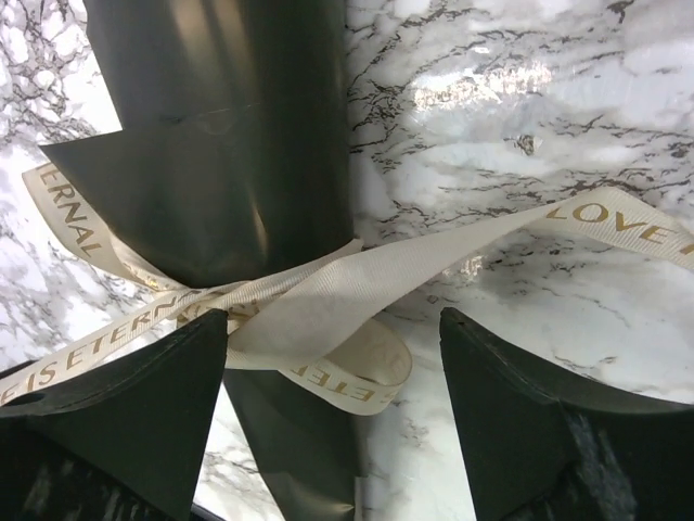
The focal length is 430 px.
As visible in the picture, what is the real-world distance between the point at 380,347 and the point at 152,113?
4.47 inches

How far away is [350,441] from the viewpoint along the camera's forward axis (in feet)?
0.603

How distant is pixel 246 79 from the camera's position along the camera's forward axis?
0.428ft

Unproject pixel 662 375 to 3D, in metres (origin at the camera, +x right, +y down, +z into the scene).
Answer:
(0.105, 0.038, 0.141)

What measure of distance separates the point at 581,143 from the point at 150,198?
0.151 m

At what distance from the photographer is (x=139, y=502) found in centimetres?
8.6

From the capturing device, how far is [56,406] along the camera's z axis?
0.230 ft

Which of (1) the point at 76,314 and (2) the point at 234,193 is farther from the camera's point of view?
(1) the point at 76,314

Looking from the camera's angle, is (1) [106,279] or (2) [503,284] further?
(1) [106,279]

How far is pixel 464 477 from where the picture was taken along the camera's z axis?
197 millimetres

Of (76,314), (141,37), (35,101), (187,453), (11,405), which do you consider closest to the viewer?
(11,405)

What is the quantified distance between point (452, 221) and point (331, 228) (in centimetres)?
4.7

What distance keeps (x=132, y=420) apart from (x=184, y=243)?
0.085m

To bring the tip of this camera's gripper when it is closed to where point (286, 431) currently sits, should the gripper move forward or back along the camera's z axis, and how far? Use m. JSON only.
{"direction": "forward", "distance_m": 0.039}

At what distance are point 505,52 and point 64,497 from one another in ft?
0.516

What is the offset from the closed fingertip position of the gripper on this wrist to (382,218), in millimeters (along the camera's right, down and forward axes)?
(19, -38, 28)

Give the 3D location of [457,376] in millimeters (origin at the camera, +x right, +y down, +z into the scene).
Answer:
(32, 34, 126)

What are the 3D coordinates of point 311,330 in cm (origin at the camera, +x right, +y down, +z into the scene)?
(-1.2, 2.1, 13.4)

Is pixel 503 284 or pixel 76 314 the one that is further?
pixel 76 314

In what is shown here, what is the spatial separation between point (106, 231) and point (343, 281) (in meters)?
0.117

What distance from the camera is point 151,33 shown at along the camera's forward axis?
13.3 cm

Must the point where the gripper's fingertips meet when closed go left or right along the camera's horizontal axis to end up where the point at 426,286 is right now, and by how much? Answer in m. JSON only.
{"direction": "right", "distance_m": 0.038}

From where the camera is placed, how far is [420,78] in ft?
0.499

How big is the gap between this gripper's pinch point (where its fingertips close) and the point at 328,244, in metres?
0.026

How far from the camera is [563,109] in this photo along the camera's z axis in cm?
13.2

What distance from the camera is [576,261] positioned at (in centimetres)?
14.4

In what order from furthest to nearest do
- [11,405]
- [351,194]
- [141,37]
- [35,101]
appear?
[35,101]
[351,194]
[141,37]
[11,405]
